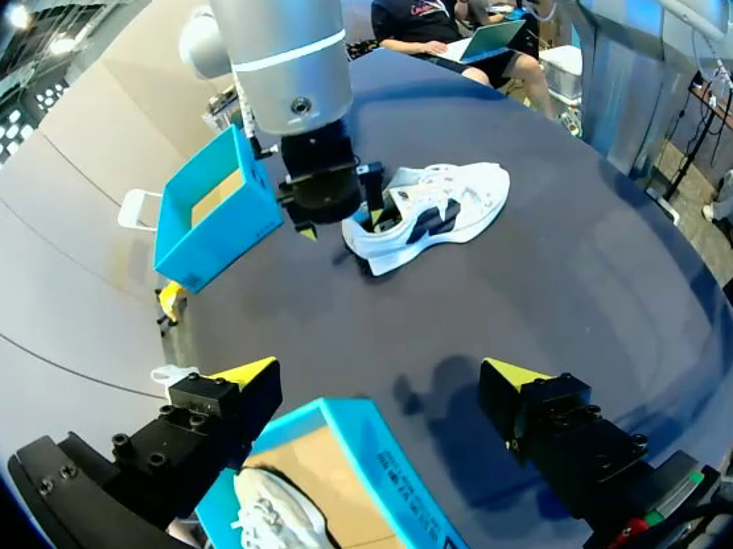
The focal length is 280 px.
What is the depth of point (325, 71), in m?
0.18
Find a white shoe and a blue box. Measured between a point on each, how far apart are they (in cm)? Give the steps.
White shoe: at (439, 203), depth ≈ 39.3 cm
Blue box: at (192, 254), depth ≈ 50.2 cm
Gap in the image plane ≈ 49.5 cm
Depth gap = 50.2 − 39.3 = 10.9 cm
Distance = √(gap in the image plane² + depth gap²) = √(49.5² + 10.9²) = 50.7 cm
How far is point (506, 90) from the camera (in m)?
1.46
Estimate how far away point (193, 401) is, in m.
0.06
